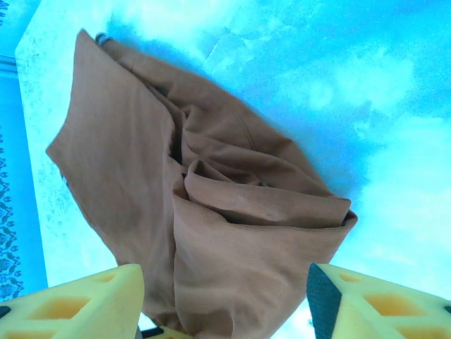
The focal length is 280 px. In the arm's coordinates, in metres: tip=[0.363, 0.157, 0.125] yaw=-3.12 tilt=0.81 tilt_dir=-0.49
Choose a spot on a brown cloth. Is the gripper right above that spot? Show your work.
Brown cloth: pixel (196, 194)
Where the gripper would land: (330, 224)
Offset right in the picture: about -0.081 m
Offset up in the picture: about 0.012 m
Picture right, in the arm's axes = (cos(yaw), sin(yaw)) = (cos(-3.12), sin(-3.12)) = (-1.000, -0.022)
Picture up, in the arm's axes = (-sin(yaw), cos(yaw)) = (0.022, -1.000)
Move = offset right * picture right + offset up * picture up = -0.081 * (-1.000, -0.022) + 0.012 * (0.022, -1.000) = (0.081, -0.010) m
Goal = tip + move = (0.363, 0.157) + (0.081, -0.010) = (0.444, 0.147) m
Distance to move = sqrt(0.081^2 + (-0.010)^2) = 0.082 m
Lined up (within 0.02 m)? 0.082 >= 0.02, so no
